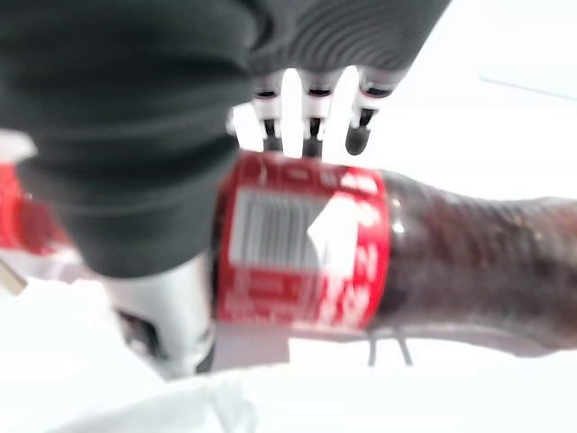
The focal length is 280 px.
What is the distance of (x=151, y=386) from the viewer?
17.9cm

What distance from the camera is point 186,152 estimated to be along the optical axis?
0.055 metres

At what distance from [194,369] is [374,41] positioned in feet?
0.403

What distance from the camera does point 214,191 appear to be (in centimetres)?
7.6

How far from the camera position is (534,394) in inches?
6.77

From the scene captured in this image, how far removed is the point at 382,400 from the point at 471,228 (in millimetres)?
118

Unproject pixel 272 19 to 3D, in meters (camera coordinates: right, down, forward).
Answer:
(0.000, -0.046, 0.062)

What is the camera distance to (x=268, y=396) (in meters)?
0.177

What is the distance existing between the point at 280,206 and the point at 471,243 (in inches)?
3.45

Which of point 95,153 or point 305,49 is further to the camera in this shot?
point 305,49

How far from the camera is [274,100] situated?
0.426 ft

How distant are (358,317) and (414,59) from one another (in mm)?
100

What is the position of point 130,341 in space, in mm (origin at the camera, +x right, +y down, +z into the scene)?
(-46, 36, 92)

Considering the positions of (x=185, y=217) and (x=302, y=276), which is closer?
(x=185, y=217)

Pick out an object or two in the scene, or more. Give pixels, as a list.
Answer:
- cola bottle (360, 258)

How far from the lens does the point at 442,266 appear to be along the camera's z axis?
0.397 feet

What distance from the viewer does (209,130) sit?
57 millimetres

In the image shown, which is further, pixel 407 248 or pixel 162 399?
pixel 162 399
